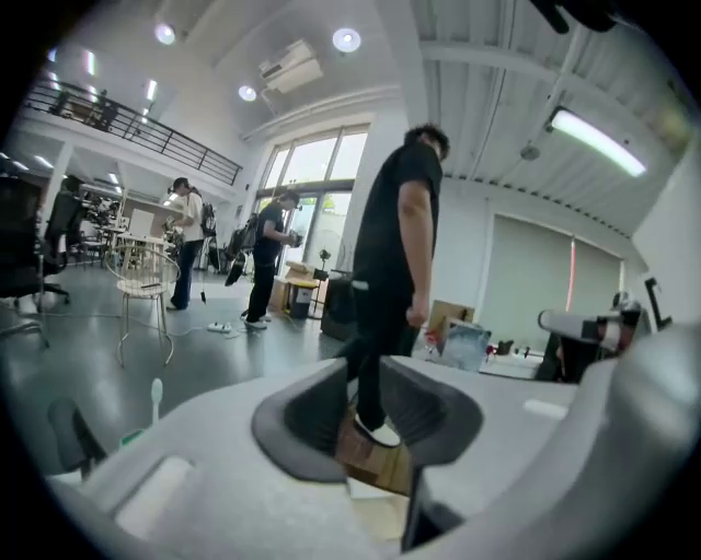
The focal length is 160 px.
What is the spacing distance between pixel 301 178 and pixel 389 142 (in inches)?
84.70

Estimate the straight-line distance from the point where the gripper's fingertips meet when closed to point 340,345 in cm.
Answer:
187.2

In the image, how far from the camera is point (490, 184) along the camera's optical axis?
1.914 metres

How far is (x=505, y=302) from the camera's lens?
1943 millimetres

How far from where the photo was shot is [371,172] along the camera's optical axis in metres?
2.608

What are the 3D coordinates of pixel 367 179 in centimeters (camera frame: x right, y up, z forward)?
(18.3, 168.7, 263.0)

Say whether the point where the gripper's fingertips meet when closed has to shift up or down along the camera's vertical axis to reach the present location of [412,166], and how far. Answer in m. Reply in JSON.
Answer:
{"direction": "up", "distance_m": 0.440}

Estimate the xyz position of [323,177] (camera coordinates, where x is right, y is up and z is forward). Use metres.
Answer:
(-0.728, 2.179, 3.277)

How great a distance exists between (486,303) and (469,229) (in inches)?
43.87

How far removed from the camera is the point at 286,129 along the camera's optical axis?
134.41 inches

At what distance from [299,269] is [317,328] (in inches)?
47.40

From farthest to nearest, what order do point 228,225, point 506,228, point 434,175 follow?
point 228,225 > point 506,228 > point 434,175

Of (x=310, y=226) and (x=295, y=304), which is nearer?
(x=295, y=304)

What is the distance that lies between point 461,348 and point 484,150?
7.572ft

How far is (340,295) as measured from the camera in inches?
75.18

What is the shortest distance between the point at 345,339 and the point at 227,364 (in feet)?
4.101

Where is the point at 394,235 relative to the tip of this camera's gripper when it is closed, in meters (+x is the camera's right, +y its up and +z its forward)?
(0.130, 0.203, 0.473)

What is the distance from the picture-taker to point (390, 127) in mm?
2498

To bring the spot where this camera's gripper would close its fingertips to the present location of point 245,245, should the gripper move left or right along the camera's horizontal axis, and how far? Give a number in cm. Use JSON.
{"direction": "left", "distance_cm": 114.9}

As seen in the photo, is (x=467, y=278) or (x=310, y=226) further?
(x=310, y=226)

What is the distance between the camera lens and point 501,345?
1.869m

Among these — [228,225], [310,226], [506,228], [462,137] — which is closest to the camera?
[462,137]

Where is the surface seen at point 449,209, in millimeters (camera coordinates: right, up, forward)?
(1380, 1007, 2183)

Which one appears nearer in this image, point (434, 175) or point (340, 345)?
point (434, 175)

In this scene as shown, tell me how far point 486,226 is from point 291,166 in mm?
4485

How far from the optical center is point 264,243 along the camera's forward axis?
1.556 m

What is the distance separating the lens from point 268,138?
12.166 feet
